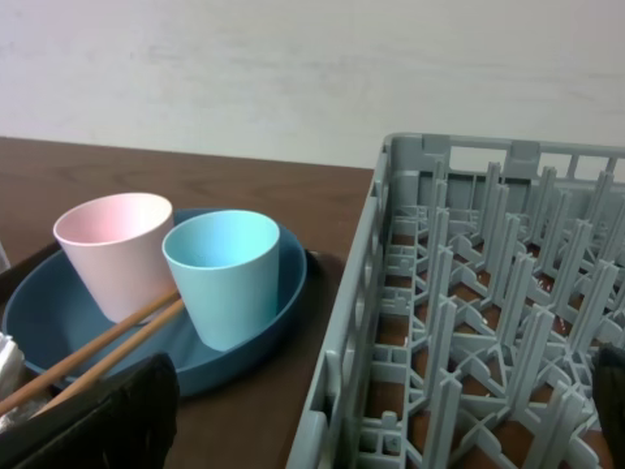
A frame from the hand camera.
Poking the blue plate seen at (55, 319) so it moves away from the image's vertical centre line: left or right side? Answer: Right.
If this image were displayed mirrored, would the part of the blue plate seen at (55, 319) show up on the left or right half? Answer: Right.
